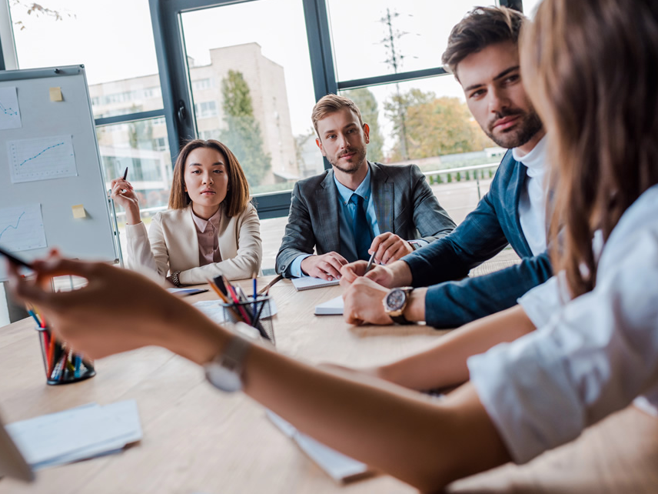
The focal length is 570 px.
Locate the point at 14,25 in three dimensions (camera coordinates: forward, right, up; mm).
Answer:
(3783, -2125, 1492)

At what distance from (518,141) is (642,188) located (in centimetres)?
115

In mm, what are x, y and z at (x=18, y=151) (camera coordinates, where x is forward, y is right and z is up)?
(3009, -1670, 514)

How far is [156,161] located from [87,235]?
89cm

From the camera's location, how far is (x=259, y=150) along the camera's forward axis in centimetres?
372

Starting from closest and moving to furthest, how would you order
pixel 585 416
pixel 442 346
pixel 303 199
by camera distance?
pixel 585 416, pixel 442 346, pixel 303 199

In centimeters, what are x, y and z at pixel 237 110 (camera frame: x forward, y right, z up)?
(371, -60, 89)

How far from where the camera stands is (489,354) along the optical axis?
1.74ft

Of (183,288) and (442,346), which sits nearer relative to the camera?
(442,346)

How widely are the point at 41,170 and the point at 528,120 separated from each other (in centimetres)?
253

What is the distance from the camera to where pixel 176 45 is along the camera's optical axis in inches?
145

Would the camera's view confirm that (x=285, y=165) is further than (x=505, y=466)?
Yes

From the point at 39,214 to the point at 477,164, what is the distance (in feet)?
8.46

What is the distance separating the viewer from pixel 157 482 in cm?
59

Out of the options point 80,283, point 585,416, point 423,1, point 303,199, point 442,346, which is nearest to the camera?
point 585,416

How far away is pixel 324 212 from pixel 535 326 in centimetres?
186

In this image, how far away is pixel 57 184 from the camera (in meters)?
3.04

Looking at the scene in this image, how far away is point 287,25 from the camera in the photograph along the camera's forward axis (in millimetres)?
3649

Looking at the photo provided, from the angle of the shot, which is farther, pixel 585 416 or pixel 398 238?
pixel 398 238

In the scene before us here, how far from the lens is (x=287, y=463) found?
61cm

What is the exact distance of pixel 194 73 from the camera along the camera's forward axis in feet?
12.3

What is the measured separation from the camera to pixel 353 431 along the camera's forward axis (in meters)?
0.50

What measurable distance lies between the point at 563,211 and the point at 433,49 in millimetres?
3186
